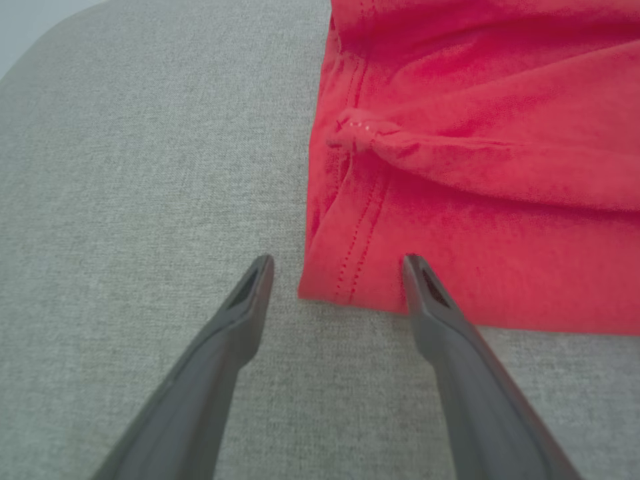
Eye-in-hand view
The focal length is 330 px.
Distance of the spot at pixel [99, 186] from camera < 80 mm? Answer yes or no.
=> No.
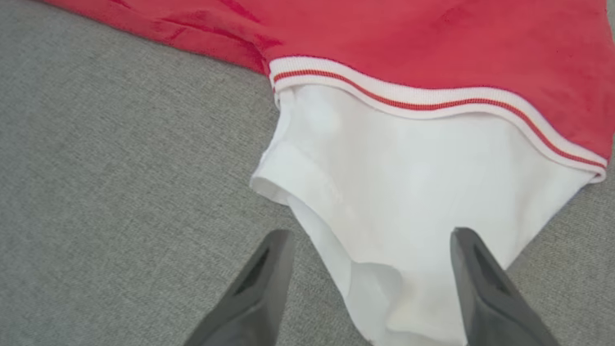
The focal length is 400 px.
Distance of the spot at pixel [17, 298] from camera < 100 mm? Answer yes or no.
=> No.
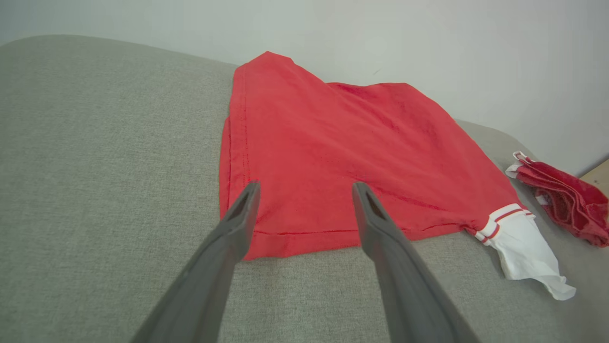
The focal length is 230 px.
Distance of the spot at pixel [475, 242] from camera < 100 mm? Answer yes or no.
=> No.
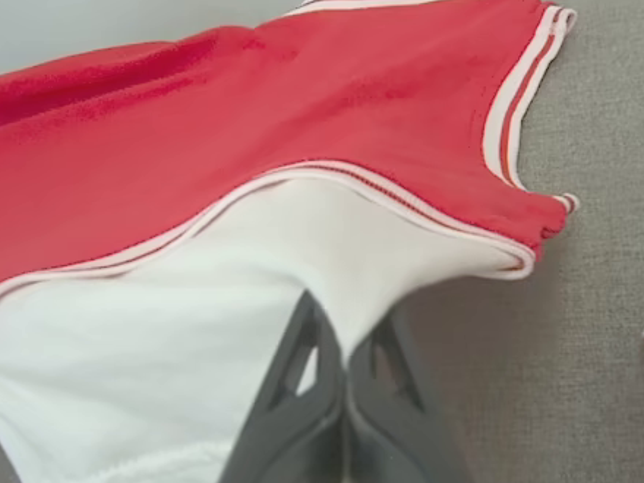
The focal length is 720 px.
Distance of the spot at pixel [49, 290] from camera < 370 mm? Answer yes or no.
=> Yes.
